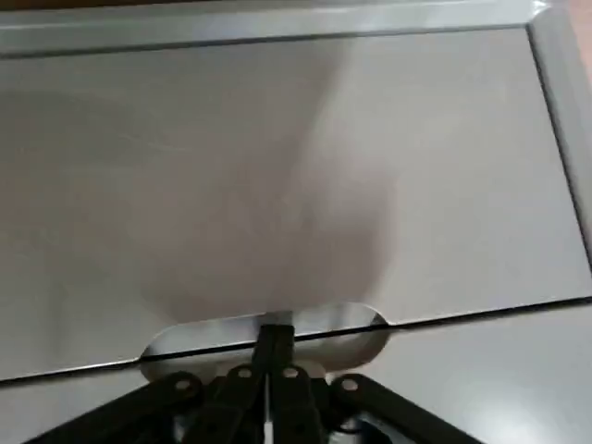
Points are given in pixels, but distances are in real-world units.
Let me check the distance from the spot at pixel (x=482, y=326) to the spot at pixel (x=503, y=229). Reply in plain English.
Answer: About 47 mm apart.
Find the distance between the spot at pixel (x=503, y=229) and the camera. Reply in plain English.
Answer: The depth is 171 mm.
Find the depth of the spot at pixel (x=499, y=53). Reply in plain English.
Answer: 187 mm from the camera.
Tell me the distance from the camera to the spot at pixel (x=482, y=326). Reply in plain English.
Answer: Its depth is about 163 mm.
